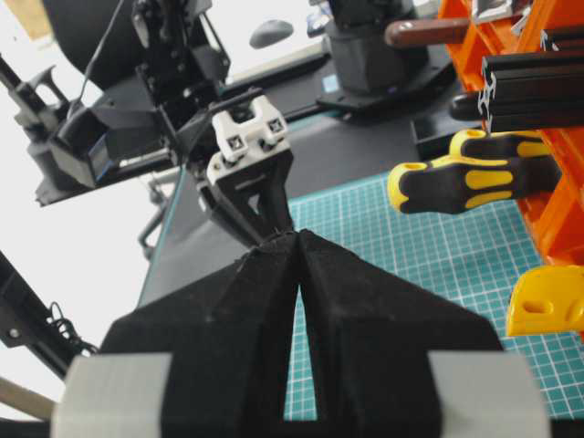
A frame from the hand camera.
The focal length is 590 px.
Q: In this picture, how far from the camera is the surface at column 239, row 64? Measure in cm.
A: 98.3 cm
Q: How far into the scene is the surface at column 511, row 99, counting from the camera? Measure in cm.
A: 19.9 cm
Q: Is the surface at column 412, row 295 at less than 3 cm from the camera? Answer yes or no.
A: No
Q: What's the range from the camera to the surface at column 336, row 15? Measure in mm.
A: 689 mm
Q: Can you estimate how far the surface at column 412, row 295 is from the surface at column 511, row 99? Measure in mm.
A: 152 mm
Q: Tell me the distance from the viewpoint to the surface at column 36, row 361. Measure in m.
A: 0.561 m
